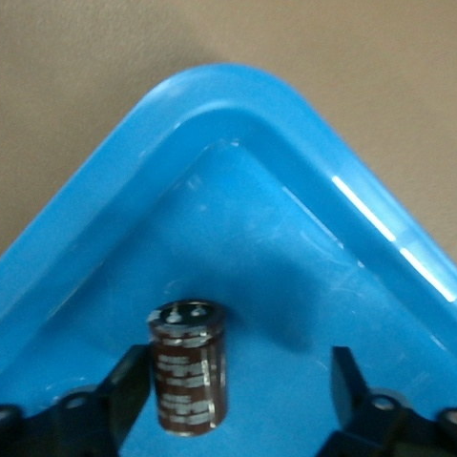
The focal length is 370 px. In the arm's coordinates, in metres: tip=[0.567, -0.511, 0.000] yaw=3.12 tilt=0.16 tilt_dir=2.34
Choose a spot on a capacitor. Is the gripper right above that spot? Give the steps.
Capacitor: pixel (188, 366)
Spot straight below the gripper: (239, 368)
Gap right in the image ≈ -0.019 m
Gap up in the image ≈ 0.022 m
Image right, in the arm's axes = (cos(yaw), sin(yaw)) = (cos(3.12), sin(3.12)) = (-1.000, 0.022)
Image up, in the arm's axes = (-sin(yaw), cos(yaw)) = (-0.022, -1.000)
Move = gap right × image right + gap up × image up = -0.019 × (-1.000, 0.022) + 0.022 × (-0.022, -1.000) = (0.019, -0.022) m
Goal = tip + move = (0.567, -0.511) + (0.019, -0.022) = (0.586, -0.533) m
Distance to move = √(0.019² + (-0.022)²) = 0.029 m
Lined up (within 0.02 m)? 0.029 ≥ 0.02, so no
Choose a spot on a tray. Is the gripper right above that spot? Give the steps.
Tray: pixel (240, 104)
Spot straight below the gripper: (239, 368)
Gap right in the image ≈ 0.002 m
Gap up in the image ≈ 0.110 m
Image right, in the arm's axes = (cos(yaw), sin(yaw)) = (cos(3.12), sin(3.12)) = (-1.000, 0.022)
Image up, in the arm's axes = (-sin(yaw), cos(yaw)) = (-0.022, -1.000)
Move = gap right × image right + gap up × image up = 0.002 × (-1.000, 0.022) + 0.110 × (-0.022, -1.000) = (-0.004, -0.110) m
Goal = tip + move = (0.567, -0.511) + (-0.004, -0.110) = (0.563, -0.621) m
Distance to move = √((-0.004)² + (-0.110)²) = 0.110 m
Lined up (within 0.02 m)? 0.110 ≥ 0.02, so no
